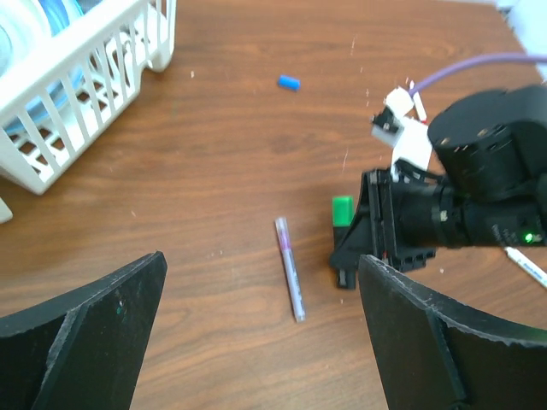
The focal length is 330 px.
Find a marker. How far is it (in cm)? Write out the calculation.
Pixel: (282, 228)
Opposite edges: (279, 217), (301, 322)
Size in pixels = √((301 − 279)² + (322 − 217)²) = 107 px
Physical size ≈ 12.0 cm
Distance = focal length × physical size / size in pixels = 330 × 12.0 / 107 = 37.0 cm
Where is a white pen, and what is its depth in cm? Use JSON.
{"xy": [517, 256], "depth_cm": 46.9}
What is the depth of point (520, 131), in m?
0.191
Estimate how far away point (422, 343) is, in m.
0.084
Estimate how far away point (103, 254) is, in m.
0.340
